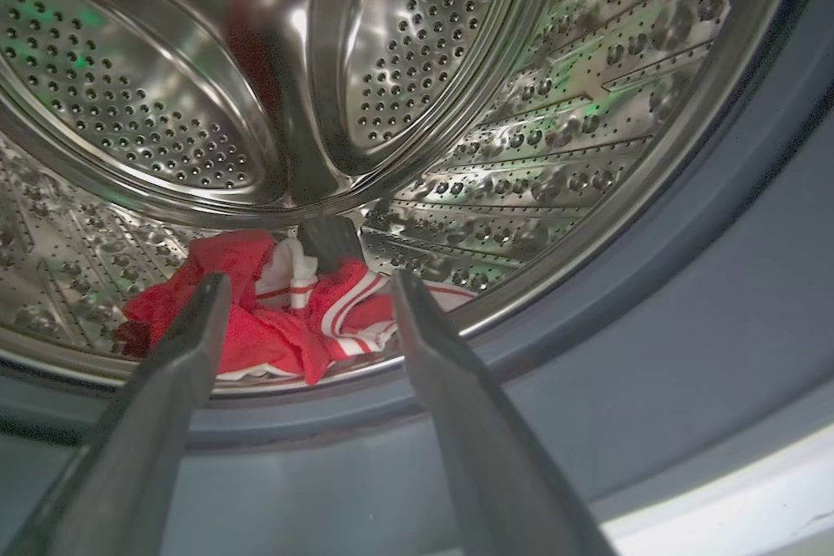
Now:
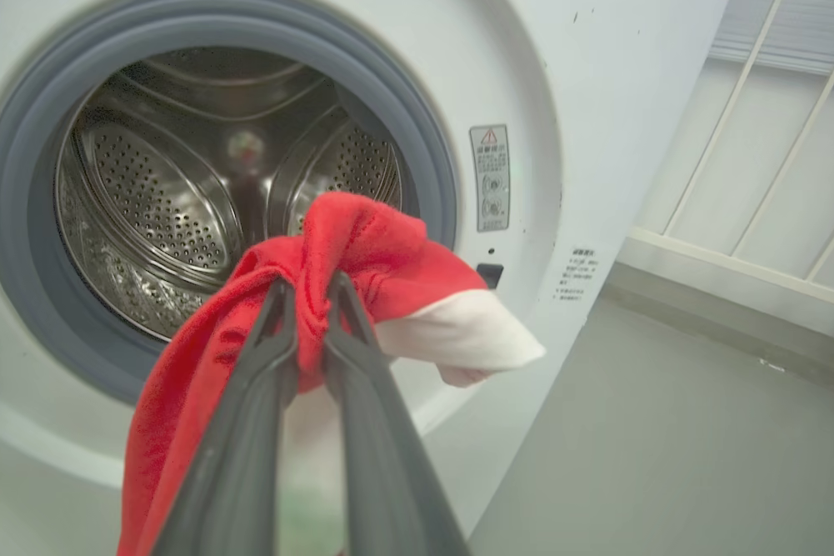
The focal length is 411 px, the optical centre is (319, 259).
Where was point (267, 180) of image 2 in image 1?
[297, 11]
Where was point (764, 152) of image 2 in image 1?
out of view
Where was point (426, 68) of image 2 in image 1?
out of view
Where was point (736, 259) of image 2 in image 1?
out of view
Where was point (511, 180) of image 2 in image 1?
out of view
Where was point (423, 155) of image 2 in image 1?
out of view
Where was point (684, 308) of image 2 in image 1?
out of view
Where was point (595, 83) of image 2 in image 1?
out of view
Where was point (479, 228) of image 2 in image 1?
out of view
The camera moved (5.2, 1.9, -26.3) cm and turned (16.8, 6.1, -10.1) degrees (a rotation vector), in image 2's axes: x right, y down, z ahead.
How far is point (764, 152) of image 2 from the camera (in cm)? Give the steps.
Same point in image 1: out of view, so can't triangulate
Estimated depth ≈ 129.7 cm
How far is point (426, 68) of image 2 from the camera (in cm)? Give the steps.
Same point in image 1: out of view, so can't triangulate
Estimated depth ≈ 26.2 cm
